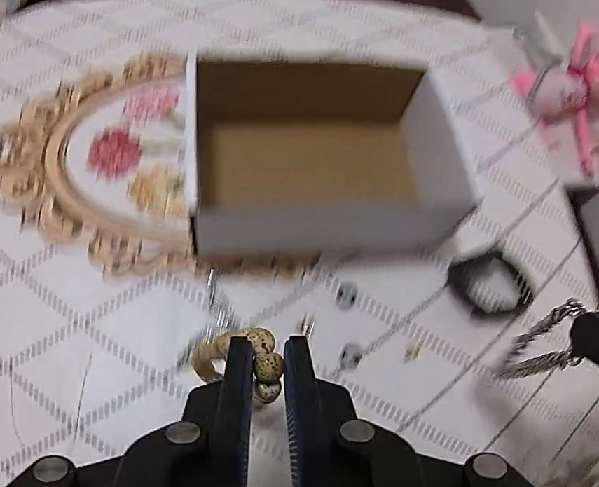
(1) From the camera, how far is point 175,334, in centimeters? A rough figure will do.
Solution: Around 26 centimetres
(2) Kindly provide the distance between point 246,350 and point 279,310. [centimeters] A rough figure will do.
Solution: Around 16 centimetres
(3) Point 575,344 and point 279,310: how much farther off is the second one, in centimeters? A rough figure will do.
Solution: Around 12 centimetres
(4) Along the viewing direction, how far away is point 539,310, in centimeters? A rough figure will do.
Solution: Around 32 centimetres
